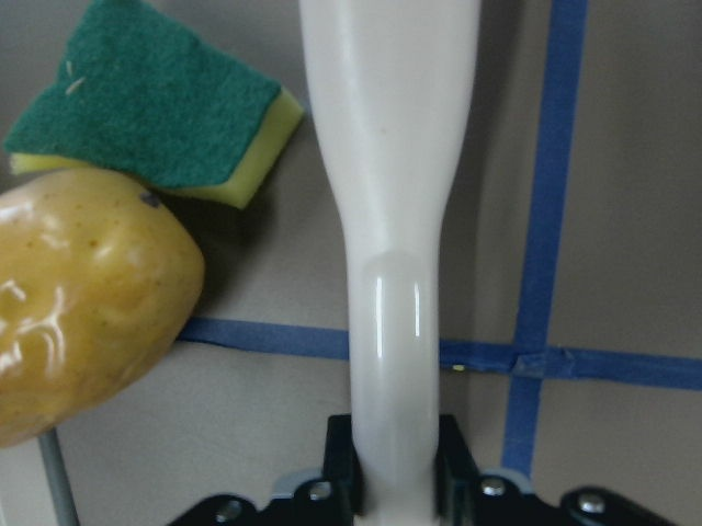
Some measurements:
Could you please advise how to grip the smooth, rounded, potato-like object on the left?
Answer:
Gently but firmly, around its sides
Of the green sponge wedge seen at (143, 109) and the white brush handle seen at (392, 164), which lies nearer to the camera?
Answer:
The white brush handle.
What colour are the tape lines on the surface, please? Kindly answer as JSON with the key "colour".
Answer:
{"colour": "blue"}
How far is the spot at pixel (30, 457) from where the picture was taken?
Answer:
~175 millimeters.
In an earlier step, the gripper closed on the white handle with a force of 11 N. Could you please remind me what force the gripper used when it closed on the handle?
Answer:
11 N
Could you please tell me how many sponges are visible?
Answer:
There is one sponge visible.
